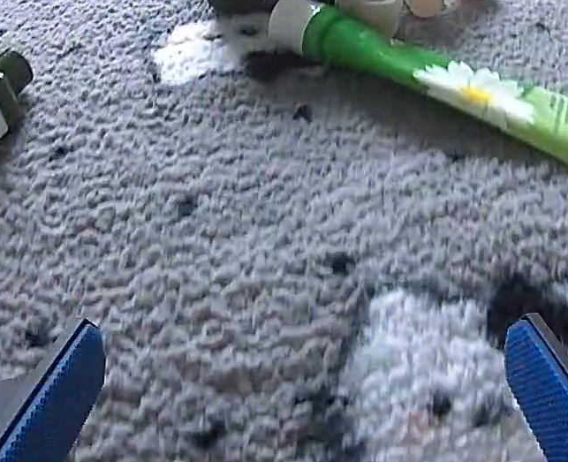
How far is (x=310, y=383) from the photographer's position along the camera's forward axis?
0.486 feet

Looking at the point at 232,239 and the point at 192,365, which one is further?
the point at 232,239

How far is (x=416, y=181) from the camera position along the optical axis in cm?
19.3

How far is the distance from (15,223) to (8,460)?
12.6 centimetres

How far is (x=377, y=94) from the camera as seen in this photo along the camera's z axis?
0.228 meters

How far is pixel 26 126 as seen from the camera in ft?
0.698

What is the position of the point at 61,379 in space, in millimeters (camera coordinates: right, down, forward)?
(-43, 29, 96)

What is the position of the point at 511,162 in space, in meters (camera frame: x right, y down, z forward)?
(0.089, -0.025, 0.199)

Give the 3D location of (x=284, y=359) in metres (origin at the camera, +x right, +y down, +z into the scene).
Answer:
(0.000, 0.036, 0.152)

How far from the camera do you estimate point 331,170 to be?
0.651 feet

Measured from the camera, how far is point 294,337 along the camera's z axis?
6.12 inches

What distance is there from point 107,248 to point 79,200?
25 millimetres

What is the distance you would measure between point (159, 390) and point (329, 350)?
0.163 feet

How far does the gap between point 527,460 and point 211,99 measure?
0.182 meters

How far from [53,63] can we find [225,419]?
194 millimetres

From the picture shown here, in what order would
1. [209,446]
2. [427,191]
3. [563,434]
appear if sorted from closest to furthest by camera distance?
[563,434] → [209,446] → [427,191]

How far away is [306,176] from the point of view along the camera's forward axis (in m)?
0.197

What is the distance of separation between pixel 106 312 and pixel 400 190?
109 mm

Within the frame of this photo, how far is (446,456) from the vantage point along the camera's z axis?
0.138 metres

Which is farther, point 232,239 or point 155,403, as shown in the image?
point 232,239

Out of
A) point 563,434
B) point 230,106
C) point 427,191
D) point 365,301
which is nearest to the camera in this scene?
point 563,434

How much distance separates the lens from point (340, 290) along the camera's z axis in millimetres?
165

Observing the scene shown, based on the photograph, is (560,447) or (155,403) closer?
(560,447)
